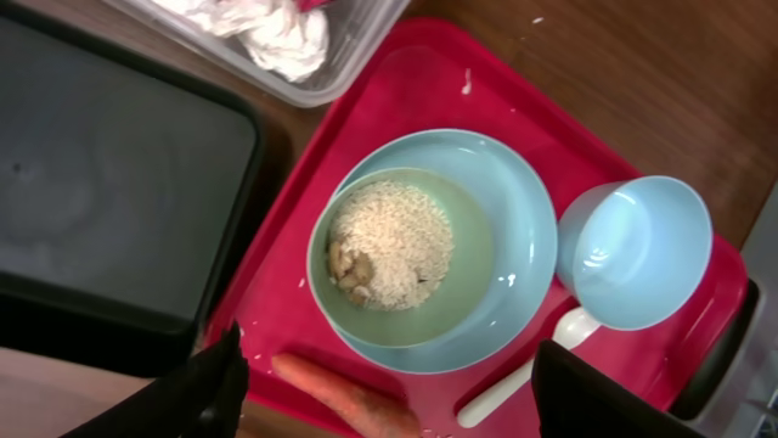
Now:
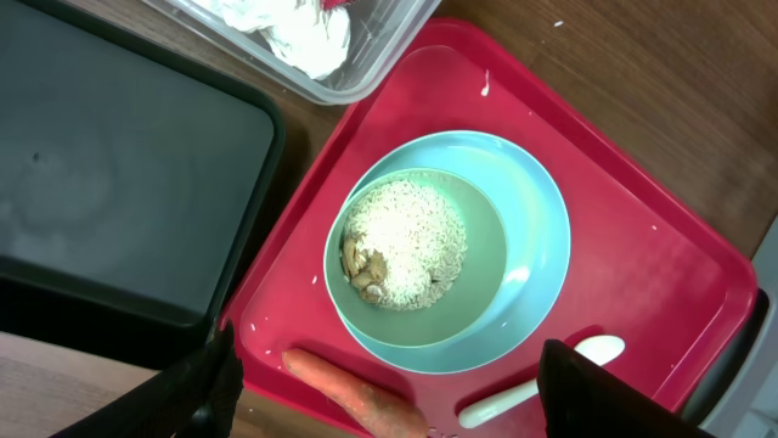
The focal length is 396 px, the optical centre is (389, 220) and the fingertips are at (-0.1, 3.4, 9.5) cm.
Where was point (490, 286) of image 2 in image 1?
[478, 285]
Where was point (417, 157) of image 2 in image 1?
[400, 157]
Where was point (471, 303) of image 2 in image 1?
[459, 302]
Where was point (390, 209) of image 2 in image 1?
[375, 210]
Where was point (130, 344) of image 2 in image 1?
[119, 353]
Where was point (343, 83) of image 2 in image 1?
[323, 84]
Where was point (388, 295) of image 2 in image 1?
[375, 295]
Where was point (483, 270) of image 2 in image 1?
[470, 269]
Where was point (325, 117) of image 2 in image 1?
[306, 120]
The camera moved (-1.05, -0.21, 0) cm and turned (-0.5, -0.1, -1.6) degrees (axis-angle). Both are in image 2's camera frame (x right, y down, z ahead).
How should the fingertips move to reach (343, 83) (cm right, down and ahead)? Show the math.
Match in image 1: (323, 84)
Lens distortion: small
With the camera's turn undone = (323, 84) rotated by (0.5, 0.1, 1.6) degrees = (327, 78)
Disparity in x = 327 − 343 = -16 px
Pixels from centre = 327 − 389 = -62 px
Depth = (focal length × move right − pixels from centre × move ahead) / disparity = (396 × (-1.05) − (-62) × 0) / (-16) = (-415.8 − 0) / (-16) = -415.8 / (-16) = 26.0 cm
Right of the camera = (x − centre x) × depth / focal length = (343 − 389) × 26.0 / 396 = -3.0 cm
Down from the camera = (y − centre y) × depth / focal length = (83 − 220) × 26.0 / 396 = -9.0 cm
From the fingertips = (right, down, depth) − fingertips = (-3.0, -9.0, 26.0) − (-0.1, 3.4, 9.5) = (-2.9, -12.4, 16.5) cm
Between the fingers? no
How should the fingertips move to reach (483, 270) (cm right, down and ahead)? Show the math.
Match in image 1: (470, 269)
Lens distortion: small
With the camera's turn undone = (470, 269) rotated by (0.5, 0.1, 1.6) degrees = (469, 268)
Disparity in x = 469 − 483 = -14 px
Pixels from centre = 469 − 389 = 80 px
Depth = (focal length × move right − pixels from centre × move ahead) / disparity = (396 × (-1.05) − 80 × 0) / (-14) = (-415.8 − 0) / (-14) = -415.8 / (-14) = 29.7 cm
Right of the camera = (x − centre x) × depth / focal length = (483 − 389) × 29.7 / 396 = 7.0 cm
Down from the camera = (y − centre y) × depth / focal length = (270 − 220) × 29.7 / 396 = 3.8 cm
From the fingertips = (right, down, depth) − fingertips = (7.0, 3.8, 29.7) − (-0.1, 3.4, 9.5) = (7.1, 0.4, 20.2) cm
Between the fingers? no
